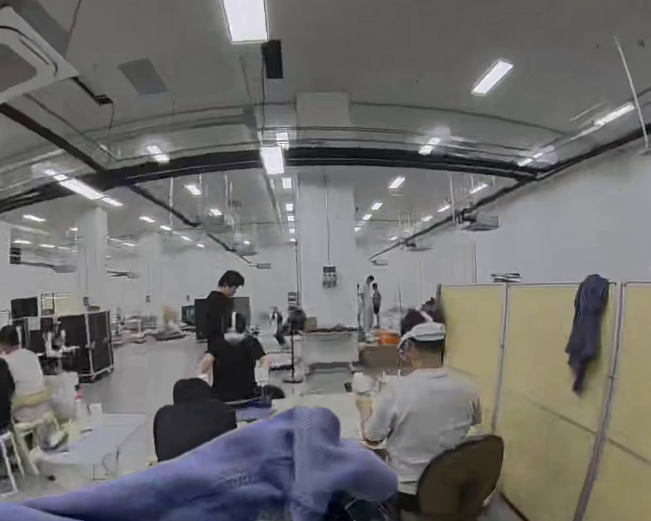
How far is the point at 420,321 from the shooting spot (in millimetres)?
1610

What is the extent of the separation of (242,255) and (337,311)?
2.430 m

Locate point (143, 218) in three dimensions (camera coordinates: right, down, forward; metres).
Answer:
(-4.043, -1.092, 7.723)

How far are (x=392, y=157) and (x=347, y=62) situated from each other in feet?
6.039

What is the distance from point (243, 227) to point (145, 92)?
3431 millimetres

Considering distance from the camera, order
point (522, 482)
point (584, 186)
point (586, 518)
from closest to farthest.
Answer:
1. point (586, 518)
2. point (522, 482)
3. point (584, 186)

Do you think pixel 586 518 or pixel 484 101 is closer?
pixel 586 518

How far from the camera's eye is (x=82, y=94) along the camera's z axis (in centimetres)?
556.1

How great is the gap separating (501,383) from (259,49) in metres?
5.639

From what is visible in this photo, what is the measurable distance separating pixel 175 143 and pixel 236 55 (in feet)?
6.577

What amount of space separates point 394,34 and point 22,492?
273.84 inches

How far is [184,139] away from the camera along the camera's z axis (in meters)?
6.327

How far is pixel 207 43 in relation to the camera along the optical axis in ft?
16.192

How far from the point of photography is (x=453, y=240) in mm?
7817

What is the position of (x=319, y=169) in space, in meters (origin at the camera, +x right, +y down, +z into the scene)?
(-0.107, -1.704, 6.859)

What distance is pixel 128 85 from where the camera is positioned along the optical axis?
565.9 cm

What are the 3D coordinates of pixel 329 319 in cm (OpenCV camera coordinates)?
(6.5, 103.0, 641.0)

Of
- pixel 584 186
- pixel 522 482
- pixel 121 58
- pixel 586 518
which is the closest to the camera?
pixel 586 518

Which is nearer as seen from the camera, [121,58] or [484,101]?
[121,58]

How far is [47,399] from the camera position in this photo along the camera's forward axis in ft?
8.114

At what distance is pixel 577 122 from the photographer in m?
6.398

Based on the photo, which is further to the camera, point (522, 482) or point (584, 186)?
point (584, 186)

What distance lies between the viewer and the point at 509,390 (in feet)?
6.662
